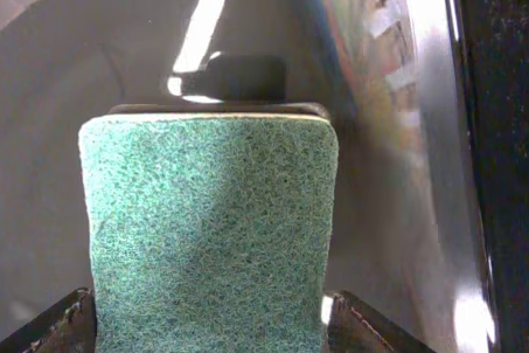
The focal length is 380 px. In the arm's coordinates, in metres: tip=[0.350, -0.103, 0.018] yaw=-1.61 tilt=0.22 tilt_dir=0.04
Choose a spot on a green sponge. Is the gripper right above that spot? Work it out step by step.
Green sponge: at (208, 243)
Spot straight below the gripper: (209, 310)
Error right in the image ≈ 0.000 m
Error up in the image ≈ 0.022 m
Image right, in the arm's axes = (cos(yaw), sin(yaw)) = (cos(-1.61), sin(-1.61)) = (-0.039, -0.999)
Image up, in the arm's axes = (-sin(yaw), cos(yaw)) = (0.999, -0.039)
Move = error right × image right + error up × image up = 0.000 × (-0.039, -0.999) + 0.022 × (0.999, -0.039) = (0.022, -0.001) m
Target = tip + move = (0.350, -0.103) + (0.022, -0.001) = (0.372, -0.104) m
Distance to move = √(0.022² + (-0.001)²) = 0.022 m
Lined up (within 0.02 m)? 0.022 ≥ 0.02, so no
